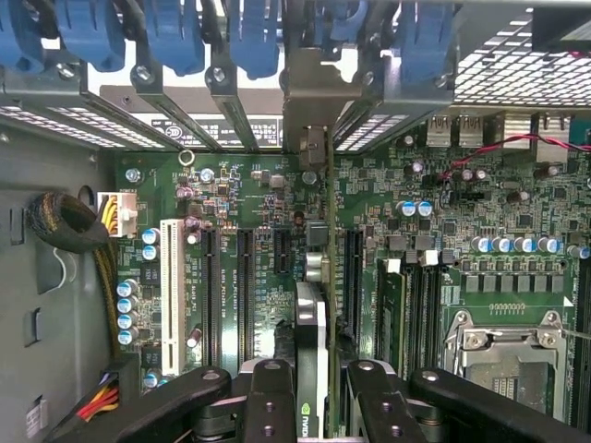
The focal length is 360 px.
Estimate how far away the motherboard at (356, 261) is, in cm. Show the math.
Real span ≈ 27.4 cm
Endpoints: (120, 243), (579, 279)
Span in pixels = √((579 - 120)² + (279 - 243)²) = 460 px
Distance from the camera = focal length × real span / span in pixels = 360 × 27.4 / 460 = 21.4 cm
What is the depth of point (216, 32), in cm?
9.3
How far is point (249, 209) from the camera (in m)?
0.210
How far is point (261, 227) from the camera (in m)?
0.210
